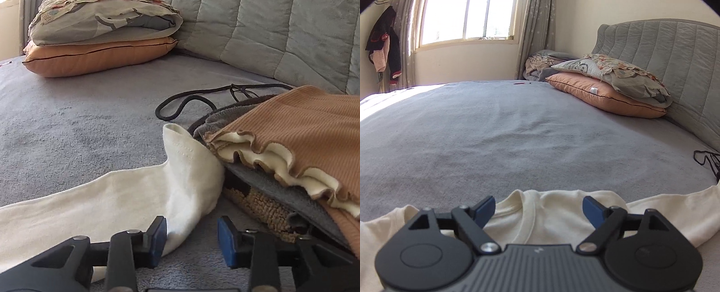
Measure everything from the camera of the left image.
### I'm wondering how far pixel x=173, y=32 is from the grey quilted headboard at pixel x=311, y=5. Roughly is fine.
15 inches

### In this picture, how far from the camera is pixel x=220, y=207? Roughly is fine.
7 inches

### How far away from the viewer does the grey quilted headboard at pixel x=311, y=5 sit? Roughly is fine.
14 inches

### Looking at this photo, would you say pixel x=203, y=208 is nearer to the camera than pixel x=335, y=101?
yes

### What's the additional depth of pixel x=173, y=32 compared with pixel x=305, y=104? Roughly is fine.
16 inches

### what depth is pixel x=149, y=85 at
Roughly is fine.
18 inches

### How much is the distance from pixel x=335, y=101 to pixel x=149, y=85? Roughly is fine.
13 inches

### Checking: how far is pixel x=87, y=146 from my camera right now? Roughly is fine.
10 inches

